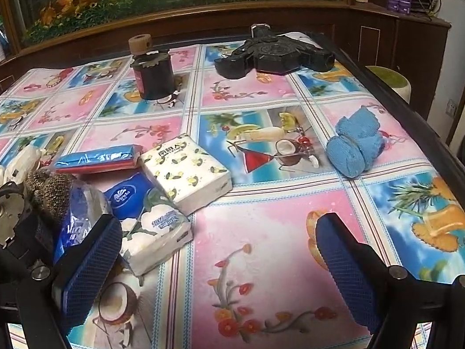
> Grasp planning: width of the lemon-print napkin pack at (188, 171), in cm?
About 5.0 cm across.
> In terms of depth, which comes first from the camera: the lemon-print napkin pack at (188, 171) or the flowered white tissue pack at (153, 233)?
The flowered white tissue pack.
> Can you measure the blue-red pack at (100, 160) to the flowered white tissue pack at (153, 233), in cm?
It's about 8.7 cm.
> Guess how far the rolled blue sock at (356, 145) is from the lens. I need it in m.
The depth is 0.204 m.
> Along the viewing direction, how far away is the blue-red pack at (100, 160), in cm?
About 21.5 cm from the camera.
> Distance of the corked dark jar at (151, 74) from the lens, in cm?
The camera is 35.5 cm from the corked dark jar at (151, 74).
